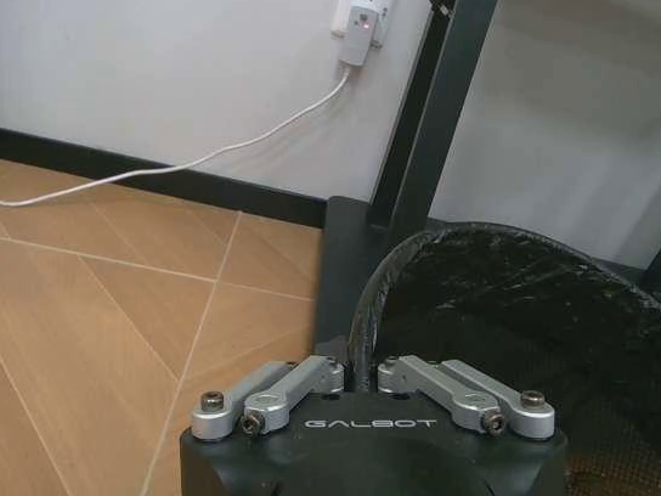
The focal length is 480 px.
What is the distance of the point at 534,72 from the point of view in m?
0.79

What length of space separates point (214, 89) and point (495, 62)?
0.47m

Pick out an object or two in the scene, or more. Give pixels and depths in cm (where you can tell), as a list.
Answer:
- wall outlet (365, 0): 72.1 cm
- white cable (186, 165)

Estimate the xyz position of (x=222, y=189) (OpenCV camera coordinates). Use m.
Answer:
(-0.201, -0.110, 0.891)

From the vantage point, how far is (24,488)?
0.41 metres

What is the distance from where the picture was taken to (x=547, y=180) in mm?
888

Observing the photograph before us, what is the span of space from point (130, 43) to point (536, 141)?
2.339 ft

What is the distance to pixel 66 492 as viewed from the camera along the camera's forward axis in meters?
0.41

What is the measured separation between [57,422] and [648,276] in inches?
36.64

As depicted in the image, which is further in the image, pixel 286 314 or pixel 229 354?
pixel 286 314

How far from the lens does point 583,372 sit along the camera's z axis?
11.41 inches

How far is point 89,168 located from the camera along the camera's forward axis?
0.86 m

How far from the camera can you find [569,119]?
82.8 centimetres

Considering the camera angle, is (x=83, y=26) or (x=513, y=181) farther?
(x=513, y=181)

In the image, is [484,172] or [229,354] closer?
[229,354]

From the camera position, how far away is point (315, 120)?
829 millimetres

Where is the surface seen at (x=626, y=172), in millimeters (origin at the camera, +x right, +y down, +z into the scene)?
(548, -141, 876)

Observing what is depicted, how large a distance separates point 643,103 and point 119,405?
0.92m
